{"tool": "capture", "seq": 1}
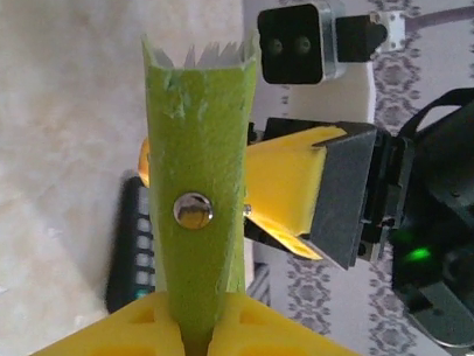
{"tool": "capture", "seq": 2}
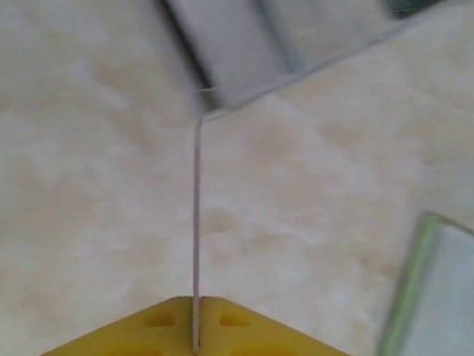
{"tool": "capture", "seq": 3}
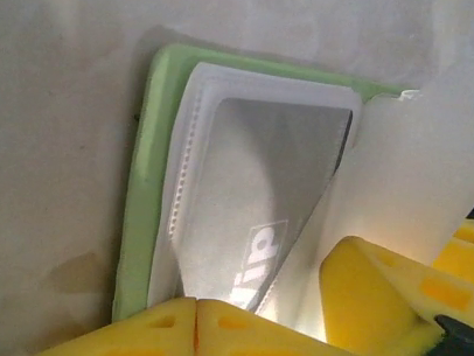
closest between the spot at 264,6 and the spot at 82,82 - The spot at 82,82
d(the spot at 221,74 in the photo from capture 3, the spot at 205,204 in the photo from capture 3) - 1.0 in
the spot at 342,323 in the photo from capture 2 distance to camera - 10.7 in
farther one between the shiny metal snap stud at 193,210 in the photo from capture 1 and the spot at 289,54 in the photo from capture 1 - The spot at 289,54 in the photo from capture 1
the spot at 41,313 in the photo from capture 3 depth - 2.8 in
